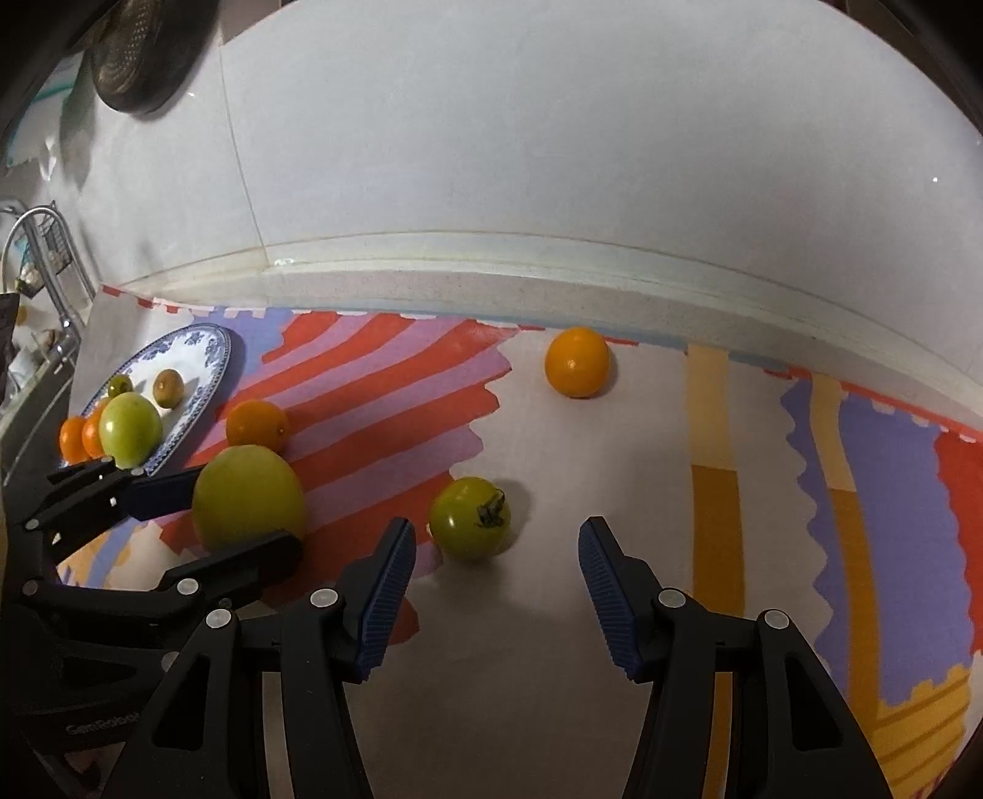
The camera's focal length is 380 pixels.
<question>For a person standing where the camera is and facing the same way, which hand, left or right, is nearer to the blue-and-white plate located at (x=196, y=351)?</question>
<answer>left</answer>
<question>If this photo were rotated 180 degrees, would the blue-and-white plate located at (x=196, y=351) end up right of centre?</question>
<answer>yes</answer>
